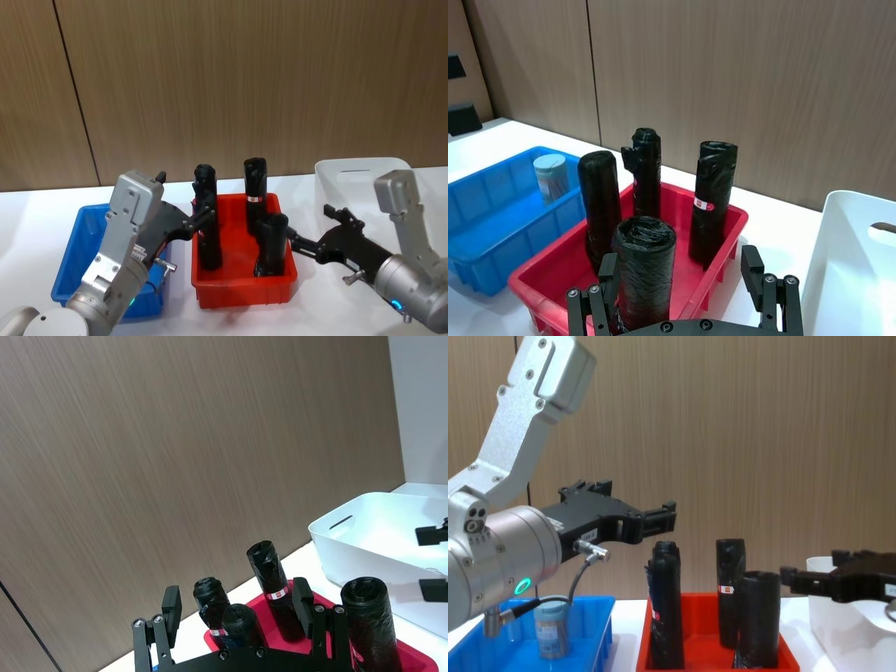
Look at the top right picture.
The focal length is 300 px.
How far is the tub at pixel (x=549, y=176) from where the picture was taken?
[A] 0.278 metres
[B] 0.097 metres
[C] 0.164 metres
[D] 0.471 metres
D
Which is closer to the camera if you compare pixel (x=663, y=234) and pixel (x=828, y=31)?
[A] pixel (x=828, y=31)
[B] pixel (x=663, y=234)
B
Which is the closer of the two, pixel (x=503, y=284) or pixel (x=813, y=70)?
[A] pixel (x=813, y=70)
[B] pixel (x=503, y=284)
B
Taking pixel (x=607, y=317) as the closer one, how much farther is pixel (x=757, y=7)?
[A] 0.188 metres
[B] 0.311 metres
[C] 0.516 metres
[D] 0.856 metres
B
Where along the depth axis is pixel (x=863, y=226), counting from the camera?
[A] 0.374 metres
[B] 0.100 metres
[C] 0.052 metres
[D] 0.193 metres
A
